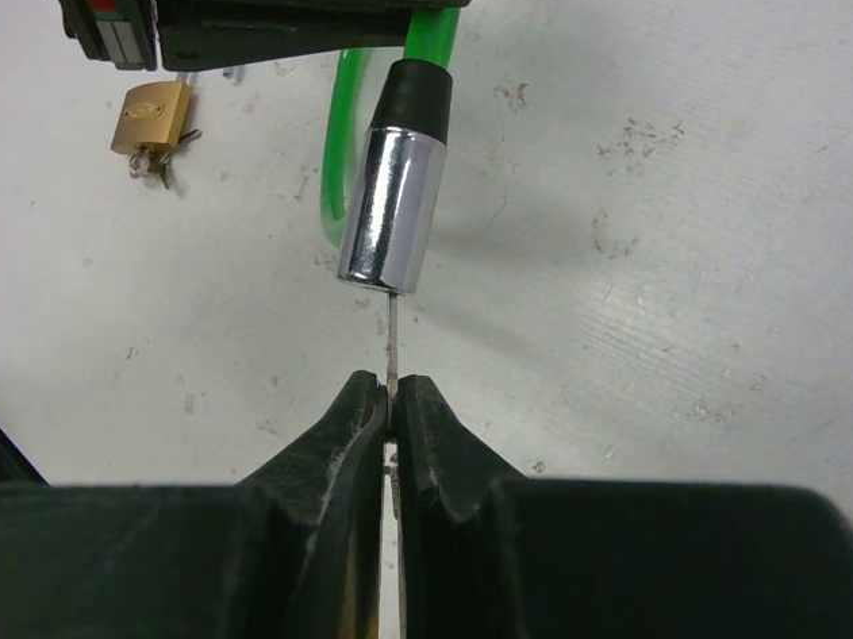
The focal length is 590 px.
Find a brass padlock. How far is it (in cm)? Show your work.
Pixel: (154, 111)
Opposite edges: (143, 151), (161, 81)
Size in pixels = √((161 - 143)² + (151 - 81)²) = 72 px
Physical size ≈ 4.9 cm
Depth = focal length · physical size / size in pixels = 590 · 4.9 / 72 = 40.2 cm
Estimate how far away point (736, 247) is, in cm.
25.2
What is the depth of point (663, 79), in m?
0.28
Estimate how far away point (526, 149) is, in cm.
29.7
